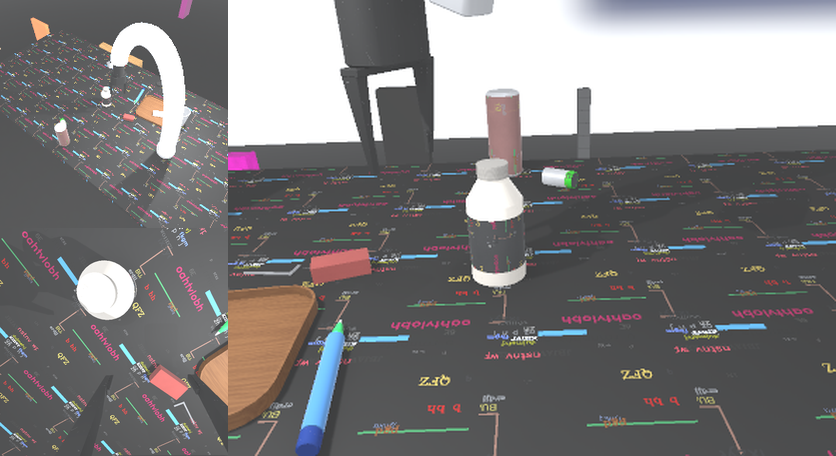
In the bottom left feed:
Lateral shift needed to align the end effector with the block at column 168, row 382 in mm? 38 mm right
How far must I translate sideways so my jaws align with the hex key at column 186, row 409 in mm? 78 mm right
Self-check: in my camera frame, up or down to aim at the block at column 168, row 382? Down
